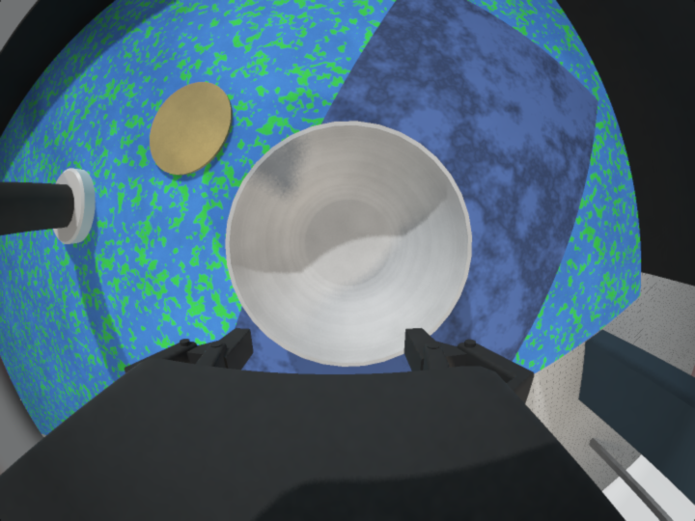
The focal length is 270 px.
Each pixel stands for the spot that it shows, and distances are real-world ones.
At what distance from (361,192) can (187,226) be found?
6.15 inches

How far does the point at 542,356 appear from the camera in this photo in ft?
0.782

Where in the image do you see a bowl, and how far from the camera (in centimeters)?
[347,242], 21.2 centimeters

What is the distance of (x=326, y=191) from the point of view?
0.205 metres

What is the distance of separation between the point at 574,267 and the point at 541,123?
15.9 cm

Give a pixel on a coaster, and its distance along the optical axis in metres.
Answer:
(190, 128), 0.195 metres

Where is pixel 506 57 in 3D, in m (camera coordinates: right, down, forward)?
(0.166, -0.212, 0.190)

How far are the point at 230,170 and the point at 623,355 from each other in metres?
1.701

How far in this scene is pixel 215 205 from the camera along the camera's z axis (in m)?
0.210

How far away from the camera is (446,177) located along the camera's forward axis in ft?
0.533

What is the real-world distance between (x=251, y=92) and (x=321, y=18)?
10.3cm

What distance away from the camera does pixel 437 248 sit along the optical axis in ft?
0.634

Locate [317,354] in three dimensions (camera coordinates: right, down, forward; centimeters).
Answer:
(-2.1, 6.6, 18.1)

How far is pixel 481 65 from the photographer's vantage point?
19.2cm

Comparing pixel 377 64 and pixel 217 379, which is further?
pixel 377 64

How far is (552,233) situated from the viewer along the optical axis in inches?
8.57

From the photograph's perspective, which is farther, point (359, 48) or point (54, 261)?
point (54, 261)

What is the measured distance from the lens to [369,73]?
0.195 metres

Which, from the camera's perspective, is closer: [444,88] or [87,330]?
[444,88]
